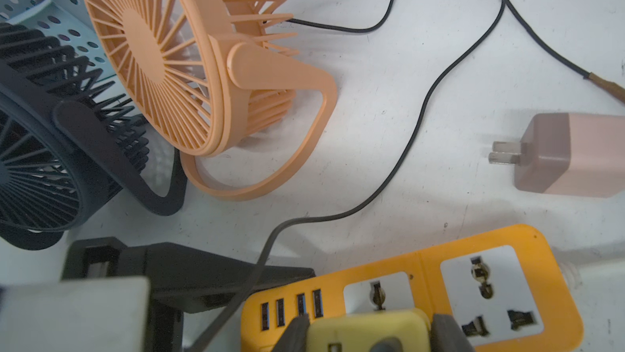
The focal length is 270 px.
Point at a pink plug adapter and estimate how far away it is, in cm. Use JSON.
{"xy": [586, 154], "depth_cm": 12.1}
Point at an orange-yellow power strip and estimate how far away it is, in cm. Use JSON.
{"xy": [429, 260], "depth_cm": 13.1}
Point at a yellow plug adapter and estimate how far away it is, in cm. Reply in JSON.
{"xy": [367, 337], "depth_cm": 7.9}
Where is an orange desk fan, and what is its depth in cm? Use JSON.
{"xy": [160, 39], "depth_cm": 13.9}
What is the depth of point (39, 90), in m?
0.153
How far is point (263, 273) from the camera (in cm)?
14.6
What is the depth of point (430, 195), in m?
0.166
